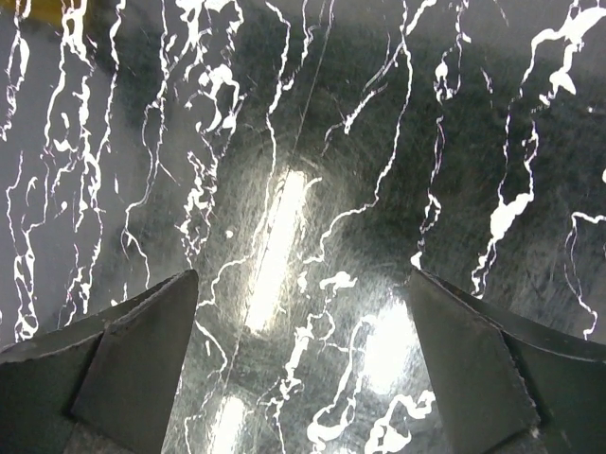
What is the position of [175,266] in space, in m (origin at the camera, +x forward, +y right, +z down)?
(0.273, -0.097, 0.026)

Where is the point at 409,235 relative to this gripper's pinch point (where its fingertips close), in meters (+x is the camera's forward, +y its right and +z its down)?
(0.066, 0.061, -0.017)

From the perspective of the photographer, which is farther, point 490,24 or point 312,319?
point 312,319

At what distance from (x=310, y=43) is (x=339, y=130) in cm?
5.5

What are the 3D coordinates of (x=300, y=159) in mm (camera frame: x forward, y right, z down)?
(230, -4, -44)

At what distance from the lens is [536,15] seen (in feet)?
0.591

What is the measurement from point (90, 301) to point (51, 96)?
16.7 cm

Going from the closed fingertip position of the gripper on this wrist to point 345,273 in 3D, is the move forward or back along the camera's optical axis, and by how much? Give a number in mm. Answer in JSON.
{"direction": "forward", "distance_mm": 82}

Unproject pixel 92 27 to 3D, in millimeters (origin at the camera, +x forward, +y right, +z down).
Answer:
(267, -156, -148)

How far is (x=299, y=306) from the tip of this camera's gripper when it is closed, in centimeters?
10.0

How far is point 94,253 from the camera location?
29.8 cm

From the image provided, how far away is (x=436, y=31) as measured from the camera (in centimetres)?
19.5

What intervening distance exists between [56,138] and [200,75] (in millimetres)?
142

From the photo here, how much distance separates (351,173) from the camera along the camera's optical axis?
8.69 inches

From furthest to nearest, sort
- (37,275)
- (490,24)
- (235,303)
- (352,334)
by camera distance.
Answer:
(37,275), (235,303), (352,334), (490,24)

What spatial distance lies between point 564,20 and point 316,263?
0.590ft

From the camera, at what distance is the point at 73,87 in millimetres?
281

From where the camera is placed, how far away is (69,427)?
70 mm

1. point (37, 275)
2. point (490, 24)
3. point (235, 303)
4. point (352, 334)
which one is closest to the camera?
point (490, 24)

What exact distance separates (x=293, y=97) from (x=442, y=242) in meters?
0.124

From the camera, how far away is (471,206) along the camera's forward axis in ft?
0.662

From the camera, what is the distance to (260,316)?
0.255 m

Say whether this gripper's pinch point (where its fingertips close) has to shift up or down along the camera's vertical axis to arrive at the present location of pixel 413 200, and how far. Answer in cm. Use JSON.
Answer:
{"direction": "up", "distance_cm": 3.7}

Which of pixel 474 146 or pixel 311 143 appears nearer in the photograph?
pixel 474 146

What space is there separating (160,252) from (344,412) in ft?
0.567

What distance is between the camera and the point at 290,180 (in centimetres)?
23.4
